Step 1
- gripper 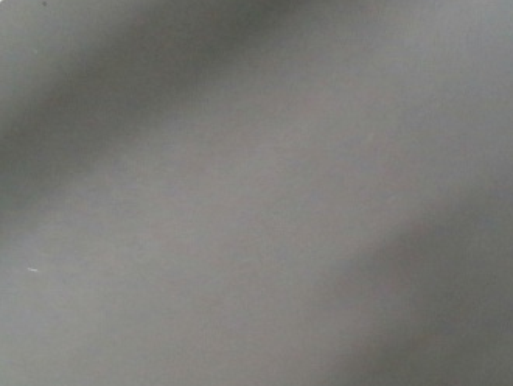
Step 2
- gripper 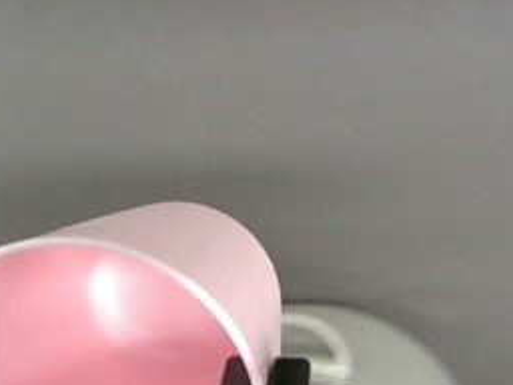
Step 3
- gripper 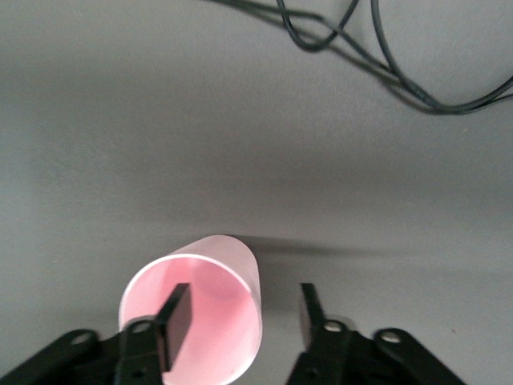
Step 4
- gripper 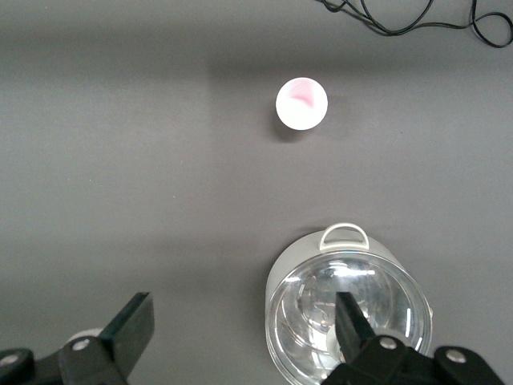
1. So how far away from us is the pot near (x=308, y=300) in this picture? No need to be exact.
roughly 551 mm
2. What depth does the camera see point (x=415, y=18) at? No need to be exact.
roughly 514 mm
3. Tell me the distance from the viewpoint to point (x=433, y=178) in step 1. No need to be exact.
roughly 585 mm
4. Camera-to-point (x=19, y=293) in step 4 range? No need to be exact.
roughly 613 mm
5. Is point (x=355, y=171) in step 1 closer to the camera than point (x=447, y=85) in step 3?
no
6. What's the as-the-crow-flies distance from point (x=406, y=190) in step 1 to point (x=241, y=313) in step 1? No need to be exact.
roughly 215 mm
